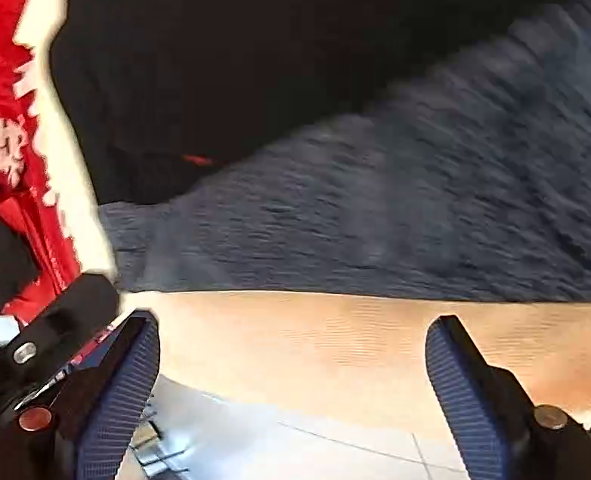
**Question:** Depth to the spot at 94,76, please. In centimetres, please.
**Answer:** Somewhere near 24.1 cm.

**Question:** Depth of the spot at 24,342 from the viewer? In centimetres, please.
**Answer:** That's 14.8 cm.

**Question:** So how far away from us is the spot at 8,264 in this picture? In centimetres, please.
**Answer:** I'd estimate 118.8 cm.

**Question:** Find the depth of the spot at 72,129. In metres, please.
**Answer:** That's 0.286 m.

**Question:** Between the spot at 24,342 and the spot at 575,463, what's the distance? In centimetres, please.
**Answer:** About 16.8 cm apart.

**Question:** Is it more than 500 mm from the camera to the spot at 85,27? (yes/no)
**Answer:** No.

